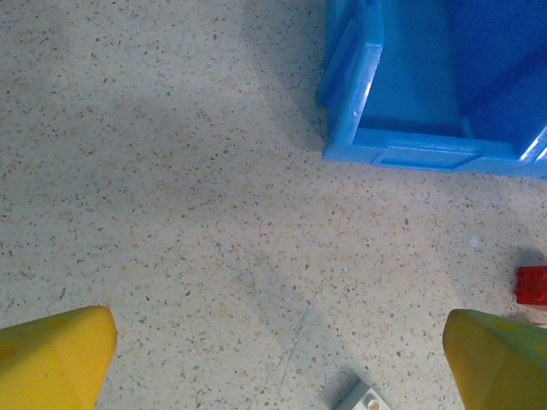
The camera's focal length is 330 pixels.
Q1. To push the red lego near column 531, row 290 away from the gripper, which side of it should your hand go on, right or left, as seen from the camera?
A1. left

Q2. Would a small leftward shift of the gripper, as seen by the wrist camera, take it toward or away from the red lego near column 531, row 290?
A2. away from

